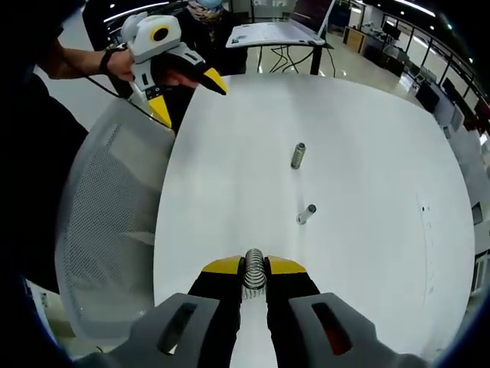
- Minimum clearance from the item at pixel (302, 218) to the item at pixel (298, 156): 8.3 centimetres
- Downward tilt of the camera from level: 64°
